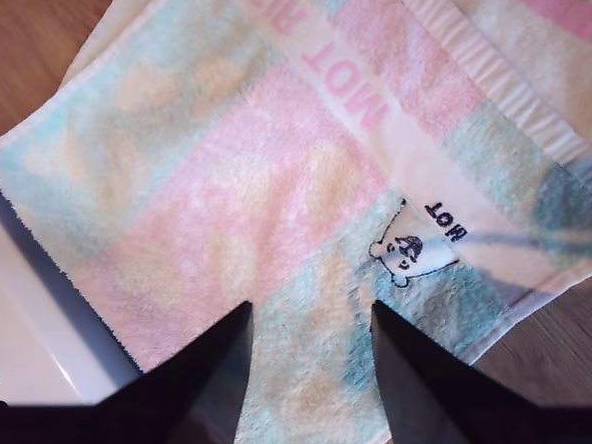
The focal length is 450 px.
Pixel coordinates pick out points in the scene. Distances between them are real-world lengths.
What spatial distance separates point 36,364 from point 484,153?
0.266 meters

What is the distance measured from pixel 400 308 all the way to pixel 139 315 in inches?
5.42

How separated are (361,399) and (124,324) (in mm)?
129

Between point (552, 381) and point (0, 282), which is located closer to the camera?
point (552, 381)

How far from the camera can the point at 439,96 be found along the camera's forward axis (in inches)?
7.60

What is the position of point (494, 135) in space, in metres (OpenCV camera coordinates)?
(0.083, -0.036, 0.187)

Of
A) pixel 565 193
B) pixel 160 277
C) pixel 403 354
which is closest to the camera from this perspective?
pixel 403 354

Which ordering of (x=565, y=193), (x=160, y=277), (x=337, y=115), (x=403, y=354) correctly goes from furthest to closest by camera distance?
(x=160, y=277) > (x=337, y=115) > (x=565, y=193) > (x=403, y=354)

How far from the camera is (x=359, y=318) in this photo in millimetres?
208

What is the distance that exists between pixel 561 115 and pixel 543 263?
0.060m

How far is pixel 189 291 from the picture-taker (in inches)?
9.29

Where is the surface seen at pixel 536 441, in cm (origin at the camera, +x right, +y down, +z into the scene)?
(2.8, 2.6, 5.3)

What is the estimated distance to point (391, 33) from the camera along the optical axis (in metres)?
0.198

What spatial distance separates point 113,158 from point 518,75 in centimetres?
20.0

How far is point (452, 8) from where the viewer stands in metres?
0.190

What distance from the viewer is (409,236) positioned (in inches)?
7.80

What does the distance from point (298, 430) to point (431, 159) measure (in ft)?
0.468

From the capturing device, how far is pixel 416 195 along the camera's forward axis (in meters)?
0.197

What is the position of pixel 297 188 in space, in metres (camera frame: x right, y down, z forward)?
(0.001, -0.016, 0.211)

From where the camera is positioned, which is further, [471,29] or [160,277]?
[160,277]

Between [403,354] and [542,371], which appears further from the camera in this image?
[542,371]

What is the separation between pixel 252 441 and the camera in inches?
8.99

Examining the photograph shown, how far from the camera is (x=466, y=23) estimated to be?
0.618ft
